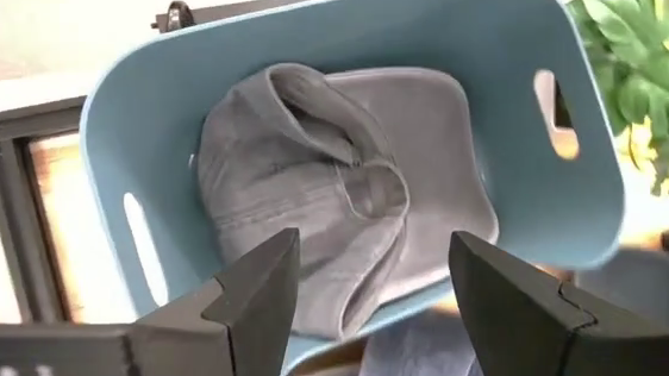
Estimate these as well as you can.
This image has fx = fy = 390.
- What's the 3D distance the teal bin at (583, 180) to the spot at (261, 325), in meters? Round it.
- The distance is about 0.25 meters.
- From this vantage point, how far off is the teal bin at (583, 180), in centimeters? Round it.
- Its depth is about 25 centimeters.
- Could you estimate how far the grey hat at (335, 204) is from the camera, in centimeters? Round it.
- It's 28 centimeters away.
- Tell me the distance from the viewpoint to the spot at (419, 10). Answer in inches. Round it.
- About 9 inches.
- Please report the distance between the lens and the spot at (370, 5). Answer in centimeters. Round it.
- Approximately 22 centimeters.
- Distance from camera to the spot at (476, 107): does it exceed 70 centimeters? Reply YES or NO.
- NO
